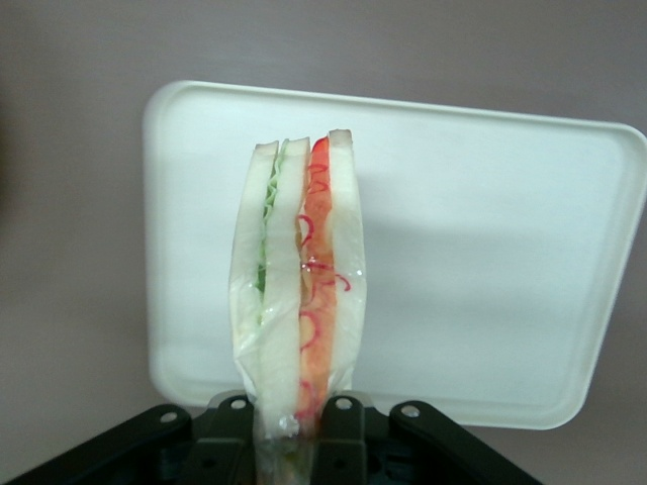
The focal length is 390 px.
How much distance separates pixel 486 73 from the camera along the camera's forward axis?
0.944ft

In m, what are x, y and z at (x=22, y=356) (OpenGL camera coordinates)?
(-0.268, -0.096, -0.345)

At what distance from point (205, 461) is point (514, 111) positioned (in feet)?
1.006

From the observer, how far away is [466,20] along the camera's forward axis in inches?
11.01

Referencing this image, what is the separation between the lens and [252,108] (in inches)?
11.51

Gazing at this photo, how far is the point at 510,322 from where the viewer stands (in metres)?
0.337

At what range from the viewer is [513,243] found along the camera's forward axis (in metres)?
0.319

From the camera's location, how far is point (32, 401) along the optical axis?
35.6cm

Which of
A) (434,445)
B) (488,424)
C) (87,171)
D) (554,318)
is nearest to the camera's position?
(434,445)

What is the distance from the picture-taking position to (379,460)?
0.105 m

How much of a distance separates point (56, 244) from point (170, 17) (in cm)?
20.0

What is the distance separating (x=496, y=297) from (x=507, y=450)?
6.18 inches

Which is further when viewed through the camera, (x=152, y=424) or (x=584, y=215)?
(x=584, y=215)

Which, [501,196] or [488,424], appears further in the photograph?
[488,424]

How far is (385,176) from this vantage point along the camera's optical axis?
30.6 cm

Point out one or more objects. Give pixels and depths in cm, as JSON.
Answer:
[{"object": "tray", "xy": [485, 252], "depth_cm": 32.1}, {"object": "sandwich", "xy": [297, 293], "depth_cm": 14.1}]

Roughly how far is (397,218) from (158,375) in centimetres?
25.0

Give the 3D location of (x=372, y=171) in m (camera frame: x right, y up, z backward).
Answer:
(0.036, 0.059, -0.305)
